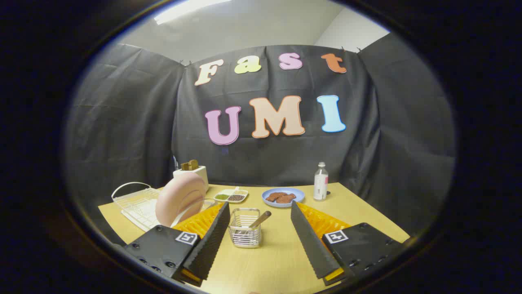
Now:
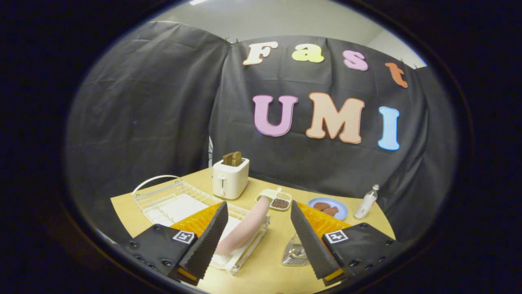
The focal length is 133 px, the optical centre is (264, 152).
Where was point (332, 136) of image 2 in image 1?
[276, 133]
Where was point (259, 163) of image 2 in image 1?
[219, 170]
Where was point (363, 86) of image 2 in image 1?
[299, 82]
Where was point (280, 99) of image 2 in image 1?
[227, 110]
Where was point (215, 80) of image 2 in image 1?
[172, 102]
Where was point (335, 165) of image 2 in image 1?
[286, 158]
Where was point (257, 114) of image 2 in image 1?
[210, 128]
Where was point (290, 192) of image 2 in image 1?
[247, 189]
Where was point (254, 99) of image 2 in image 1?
[206, 115]
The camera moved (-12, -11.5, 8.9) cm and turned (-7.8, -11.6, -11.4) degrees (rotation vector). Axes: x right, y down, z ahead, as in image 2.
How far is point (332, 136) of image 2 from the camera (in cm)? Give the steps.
Match in image 1: (276, 133)
Lens distortion: too large to triangulate
Depth: about 73.5 cm
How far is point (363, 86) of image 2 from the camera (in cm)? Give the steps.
Match in image 1: (299, 82)
Lens distortion: too large to triangulate
Depth: about 57.7 cm
